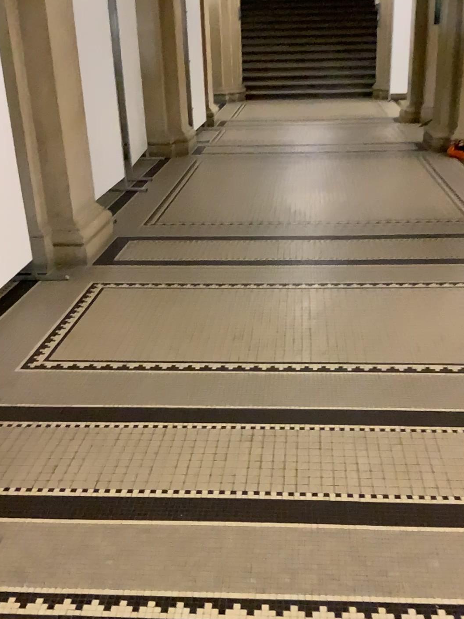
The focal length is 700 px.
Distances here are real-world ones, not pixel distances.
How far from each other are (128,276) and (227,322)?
1064mm

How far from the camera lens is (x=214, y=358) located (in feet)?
11.4

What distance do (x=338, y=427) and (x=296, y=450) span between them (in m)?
0.24

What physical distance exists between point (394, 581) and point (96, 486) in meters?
1.09

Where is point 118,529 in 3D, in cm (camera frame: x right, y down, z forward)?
(-37, 71, 228)

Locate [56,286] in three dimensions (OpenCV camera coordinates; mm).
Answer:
(-1132, -150, 4576)

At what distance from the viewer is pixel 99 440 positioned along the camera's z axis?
2.80 meters

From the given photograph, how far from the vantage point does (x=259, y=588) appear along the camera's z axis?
201 centimetres

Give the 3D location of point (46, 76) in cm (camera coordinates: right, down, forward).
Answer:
(-119, -149, 454)

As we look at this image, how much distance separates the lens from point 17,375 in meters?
3.35

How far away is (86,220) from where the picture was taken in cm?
496

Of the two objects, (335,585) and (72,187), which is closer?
(335,585)

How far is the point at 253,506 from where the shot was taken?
93.1 inches

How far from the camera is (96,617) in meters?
1.93

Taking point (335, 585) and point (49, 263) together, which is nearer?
point (335, 585)

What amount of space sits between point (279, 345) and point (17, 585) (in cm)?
185

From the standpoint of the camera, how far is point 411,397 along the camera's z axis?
2.99 meters

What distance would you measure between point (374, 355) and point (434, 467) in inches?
37.7

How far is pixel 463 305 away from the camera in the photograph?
12.9ft

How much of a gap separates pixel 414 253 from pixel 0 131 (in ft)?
9.12
